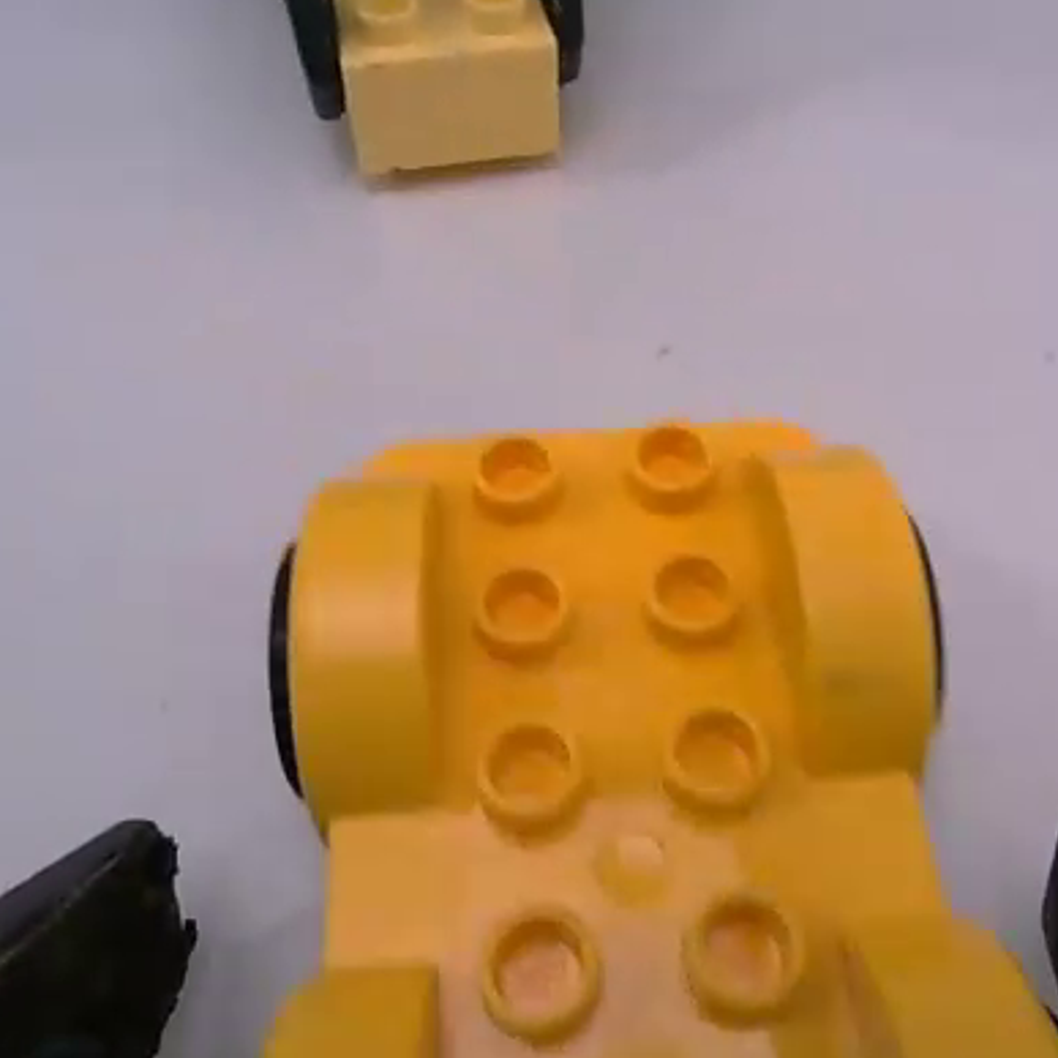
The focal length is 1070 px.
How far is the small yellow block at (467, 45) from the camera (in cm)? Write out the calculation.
True size ≈ 3.1 cm
Edge pixels: (340, 60), (552, 36)
Apparent size = sqrt((552 - 340)^2 + (60 - 36)^2) = 213 px
Depth = focal length * true size / apparent size = 1070 * 3.1 / 213 = 15.6 cm
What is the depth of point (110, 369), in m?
0.153
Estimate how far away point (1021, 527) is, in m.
0.136
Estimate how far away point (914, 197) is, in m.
0.175
